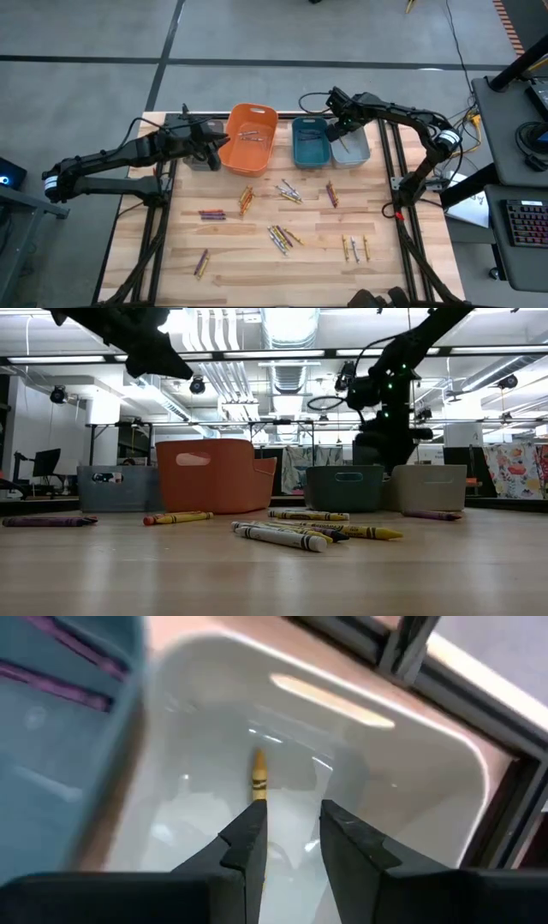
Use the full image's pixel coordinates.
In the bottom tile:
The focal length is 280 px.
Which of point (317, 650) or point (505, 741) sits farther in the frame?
point (505, 741)

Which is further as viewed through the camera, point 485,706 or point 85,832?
point 485,706

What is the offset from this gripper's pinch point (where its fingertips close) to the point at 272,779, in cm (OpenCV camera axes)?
(-1.1, -1.1, 6.8)

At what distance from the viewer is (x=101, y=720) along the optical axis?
0.156m

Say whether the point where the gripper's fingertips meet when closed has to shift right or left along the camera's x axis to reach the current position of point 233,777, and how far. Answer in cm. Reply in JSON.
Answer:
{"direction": "left", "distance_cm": 3.5}

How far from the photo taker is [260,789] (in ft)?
0.568

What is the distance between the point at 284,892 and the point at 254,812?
12.0 cm

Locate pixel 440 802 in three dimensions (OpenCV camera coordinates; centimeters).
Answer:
(7.9, 1.6, 13.0)

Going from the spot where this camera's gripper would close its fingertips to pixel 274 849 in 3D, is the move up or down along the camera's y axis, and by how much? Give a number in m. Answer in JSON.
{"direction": "down", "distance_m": 0.035}

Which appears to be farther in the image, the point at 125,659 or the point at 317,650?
the point at 317,650

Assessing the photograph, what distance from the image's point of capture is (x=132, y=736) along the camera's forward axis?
15.7 cm

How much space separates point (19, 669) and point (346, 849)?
184mm

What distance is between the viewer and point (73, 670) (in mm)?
151

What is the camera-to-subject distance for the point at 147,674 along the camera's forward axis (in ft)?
0.488

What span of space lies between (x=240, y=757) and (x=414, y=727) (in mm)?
98

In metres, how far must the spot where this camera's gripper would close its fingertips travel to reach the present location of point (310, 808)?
0.077

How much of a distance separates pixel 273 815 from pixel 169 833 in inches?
2.59

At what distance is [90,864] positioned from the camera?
16.1 cm

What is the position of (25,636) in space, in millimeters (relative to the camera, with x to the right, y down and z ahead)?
(-130, -69, 145)

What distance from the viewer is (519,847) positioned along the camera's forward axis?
0.664 ft

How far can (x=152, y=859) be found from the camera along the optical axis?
0.561 feet

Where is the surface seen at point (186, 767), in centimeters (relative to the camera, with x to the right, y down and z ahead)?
(-5.2, 0.0, 16.8)

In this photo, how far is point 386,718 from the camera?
0.121 metres

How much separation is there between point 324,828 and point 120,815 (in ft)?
0.415

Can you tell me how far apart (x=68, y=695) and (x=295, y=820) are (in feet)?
0.492
